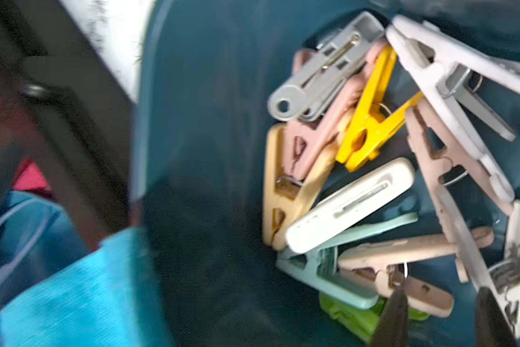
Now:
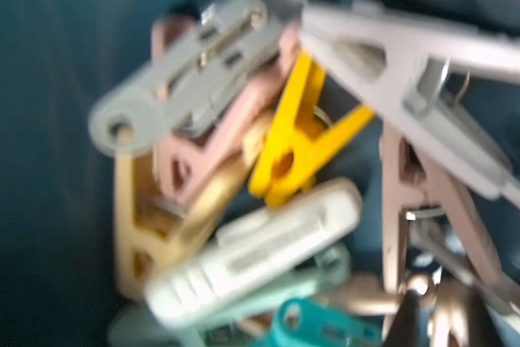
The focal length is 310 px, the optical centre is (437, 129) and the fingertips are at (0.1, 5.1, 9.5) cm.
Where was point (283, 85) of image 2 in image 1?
[365, 85]
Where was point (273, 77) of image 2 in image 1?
[360, 79]
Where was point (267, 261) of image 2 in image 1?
[354, 210]
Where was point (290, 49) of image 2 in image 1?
[372, 60]
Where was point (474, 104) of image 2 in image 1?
[486, 95]
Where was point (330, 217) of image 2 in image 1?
[395, 181]
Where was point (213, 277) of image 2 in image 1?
[322, 217]
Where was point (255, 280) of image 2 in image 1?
[348, 224]
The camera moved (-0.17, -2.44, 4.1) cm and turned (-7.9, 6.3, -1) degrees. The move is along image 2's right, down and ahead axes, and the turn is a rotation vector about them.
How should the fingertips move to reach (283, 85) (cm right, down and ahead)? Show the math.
Match in image 1: (365, 85)
Lens distortion: small
Without the rotation = (365, 85) rotated by (7.9, -6.3, 1) degrees = (326, 36)
Shift in y = 36 - 85 = -49 px
Pixels from centre = 36 - 129 = -93 px
Depth = (focal length * move down - pixels from centre * move ahead) / shift = (310 * (-2.44) - (-93) * 4.1) / (-49) = (-756.4 - (-381.3)) / (-49) = -375.1 / (-49) = 7.7 cm
Right of the camera = (x - centre x) * depth / focal length = (283 - 437) * 7.7 / 310 = -3.8 cm
Down from the camera = (y - centre y) * depth / focal length = (85 - 129) * 7.7 / 310 = -1.1 cm
Offset = (right, down, depth) - fingertips = (-3.8, -1.1, 7.7) - (0.1, 5.1, 9.5) = (-3.9, -6.2, -1.8) cm
Between the fingers? no
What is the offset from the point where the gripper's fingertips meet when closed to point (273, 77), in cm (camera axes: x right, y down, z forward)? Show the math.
Match in image 1: (360, 79)
Lens distortion: small
Without the rotation = (360, 79) rotated by (7.9, -6.3, 1) degrees = (321, 29)
Shift in x = 321 - 273 = 48 px
Pixels from centre = 321 - 437 = -116 px
Depth = (focal length * move right - pixels from centre * move ahead) / shift = (310 * (-0.17) - (-116) * 4.1) / 48 = (-52.7 - (-475.6)) / 48 = 422.9 / 48 = 8.8 cm
Right of the camera = (x - centre x) * depth / focal length = (273 - 437) * 8.8 / 310 = -4.7 cm
Down from the camera = (y - centre y) * depth / focal length = (77 - 129) * 8.8 / 310 = -1.5 cm
Offset = (right, down, depth) - fingertips = (-4.7, -1.5, 8.8) - (0.1, 5.1, 9.5) = (-4.8, -6.6, -0.7) cm
Between the fingers? no
